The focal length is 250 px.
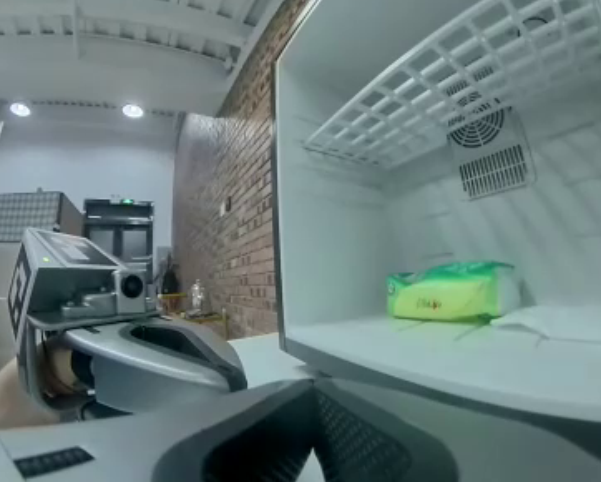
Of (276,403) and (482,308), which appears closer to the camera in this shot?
(276,403)

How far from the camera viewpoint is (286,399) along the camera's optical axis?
0.276 feet

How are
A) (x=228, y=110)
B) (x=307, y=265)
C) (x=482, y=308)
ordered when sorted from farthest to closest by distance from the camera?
(x=228, y=110)
(x=307, y=265)
(x=482, y=308)

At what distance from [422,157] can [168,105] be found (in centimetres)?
244.1

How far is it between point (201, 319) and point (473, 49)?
1562mm

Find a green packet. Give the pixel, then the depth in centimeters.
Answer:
[452, 293], 20.7 centimeters

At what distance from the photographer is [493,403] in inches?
3.88

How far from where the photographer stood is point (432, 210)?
337 millimetres

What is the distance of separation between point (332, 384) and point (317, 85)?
0.417m

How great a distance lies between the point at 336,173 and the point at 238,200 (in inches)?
49.92

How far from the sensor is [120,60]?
5.239ft

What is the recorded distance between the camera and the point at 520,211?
23.1cm

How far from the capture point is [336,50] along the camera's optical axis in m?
0.315

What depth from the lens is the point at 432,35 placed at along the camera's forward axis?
162mm

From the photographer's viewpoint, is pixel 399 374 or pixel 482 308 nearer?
pixel 399 374

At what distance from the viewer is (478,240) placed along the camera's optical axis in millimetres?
277

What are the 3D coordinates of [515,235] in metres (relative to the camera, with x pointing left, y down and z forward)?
(-0.249, -0.009, 0.236)

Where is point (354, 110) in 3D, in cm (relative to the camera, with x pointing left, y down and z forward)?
(-6.0, -15.0, 26.7)
